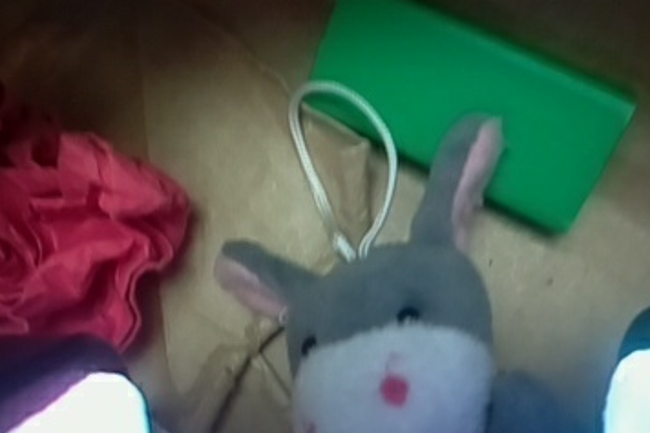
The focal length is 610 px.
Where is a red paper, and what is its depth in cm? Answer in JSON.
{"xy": [37, 229], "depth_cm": 11.6}
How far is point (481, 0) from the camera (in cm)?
12.2
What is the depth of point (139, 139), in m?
0.141
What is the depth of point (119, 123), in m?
0.143
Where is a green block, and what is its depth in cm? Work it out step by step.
Position in the image: (431, 70)
Edge pixels: (328, 33), (604, 171)
Span in pixels = √((604 - 328)² + (171 - 33)²) = 309 px
Physical span ≈ 5.9 cm
Depth = focal length · physical span / span in pixels = 610 · 5.9 / 309 = 11.6 cm
